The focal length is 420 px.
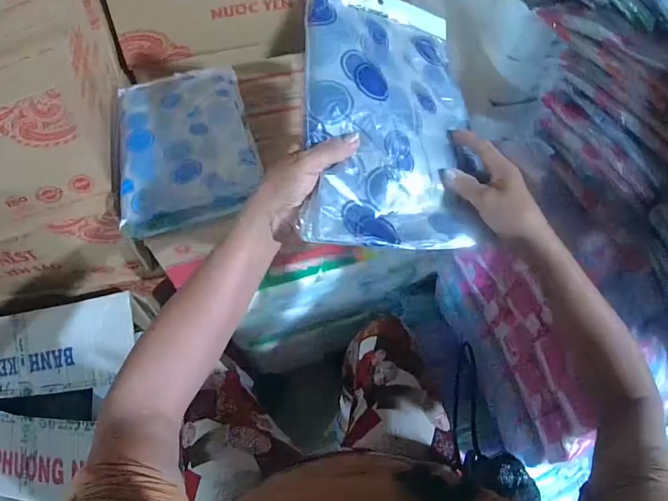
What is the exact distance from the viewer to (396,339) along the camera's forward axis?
68.7 centimetres

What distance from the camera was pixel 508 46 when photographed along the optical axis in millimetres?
511

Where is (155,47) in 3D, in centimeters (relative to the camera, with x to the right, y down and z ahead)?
(-33.7, -38.2, 67.4)

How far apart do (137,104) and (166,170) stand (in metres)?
0.170

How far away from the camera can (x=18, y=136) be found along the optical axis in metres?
0.395

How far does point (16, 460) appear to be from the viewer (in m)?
0.495

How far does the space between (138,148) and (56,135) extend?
14.2 cm

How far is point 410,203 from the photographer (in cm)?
39.1

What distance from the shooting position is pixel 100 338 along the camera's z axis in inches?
25.16

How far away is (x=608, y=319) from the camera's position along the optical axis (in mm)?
330

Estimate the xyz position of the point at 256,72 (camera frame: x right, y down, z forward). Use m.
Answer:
(-0.141, -0.332, 0.719)

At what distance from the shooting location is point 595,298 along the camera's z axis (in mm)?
338

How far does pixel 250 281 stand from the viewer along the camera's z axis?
1.210ft

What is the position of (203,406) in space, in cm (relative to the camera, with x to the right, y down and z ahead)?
(-18.9, 24.2, 58.0)

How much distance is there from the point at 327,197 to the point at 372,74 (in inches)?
5.32

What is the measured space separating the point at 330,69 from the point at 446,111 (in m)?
0.146

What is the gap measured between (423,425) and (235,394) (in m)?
0.302

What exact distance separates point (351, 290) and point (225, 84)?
43.4 centimetres
